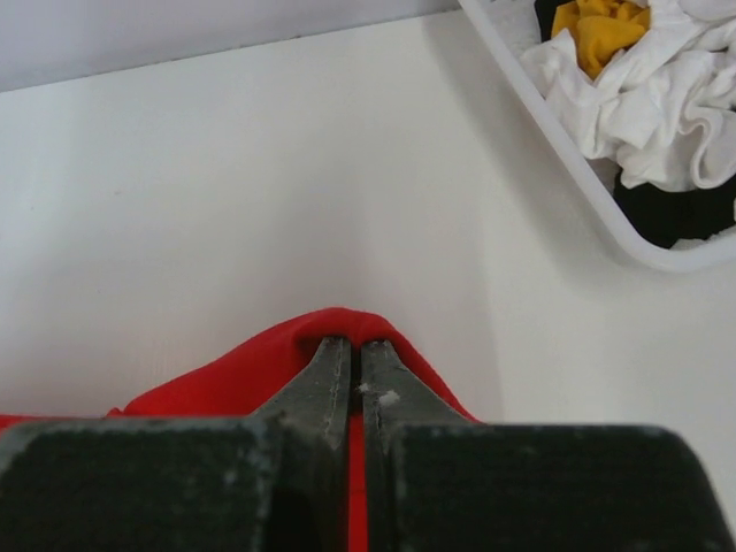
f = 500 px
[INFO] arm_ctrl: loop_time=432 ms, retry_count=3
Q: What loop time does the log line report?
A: 432 ms
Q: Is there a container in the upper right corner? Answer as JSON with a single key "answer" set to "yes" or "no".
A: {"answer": "yes"}
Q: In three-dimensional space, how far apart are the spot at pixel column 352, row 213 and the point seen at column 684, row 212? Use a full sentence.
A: Measured point to point, the spot at pixel column 352, row 213 and the point seen at column 684, row 212 are 274 mm apart.
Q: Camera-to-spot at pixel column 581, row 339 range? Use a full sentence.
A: Relative to the camera, the spot at pixel column 581, row 339 sits at a depth of 401 mm.
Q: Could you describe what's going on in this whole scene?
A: A dark two-fingered gripper reaches in from the bottom of the view, with its tips at a piece of red cloth on a plain white surface. At the upper right, a white bin holds crumpled fabric in white, yellow and black.
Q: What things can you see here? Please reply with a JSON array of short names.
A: ["red cloth", "black gripper", "white bin", "white fabric", "yellow fabric", "black fabric", "white tabletop"]
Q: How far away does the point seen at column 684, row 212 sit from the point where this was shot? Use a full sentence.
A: Relative to the camera, the point seen at column 684, row 212 sits at a depth of 373 mm.
